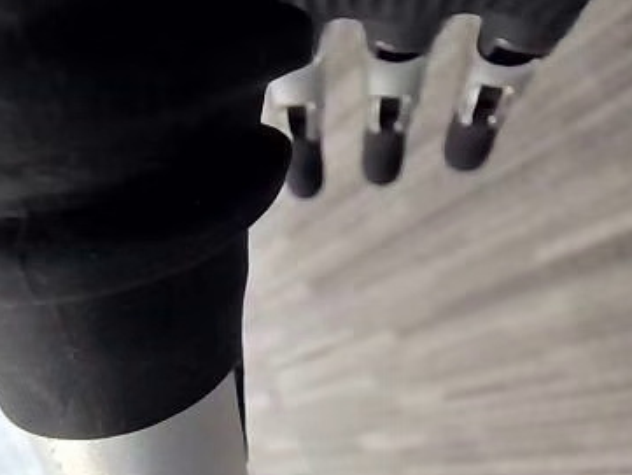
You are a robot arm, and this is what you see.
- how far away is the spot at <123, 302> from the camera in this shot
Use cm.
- Somewhere near 5.4 cm.
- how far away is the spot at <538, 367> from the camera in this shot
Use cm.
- Somewhere near 68.6 cm.
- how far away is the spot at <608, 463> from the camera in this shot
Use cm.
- Somewhere near 63.9 cm.
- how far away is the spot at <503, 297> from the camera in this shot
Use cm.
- Somewhere near 70.4 cm.
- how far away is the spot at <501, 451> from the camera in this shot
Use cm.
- Somewhere near 76.1 cm.
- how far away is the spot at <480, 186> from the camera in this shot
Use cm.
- Somewhere near 69.5 cm.
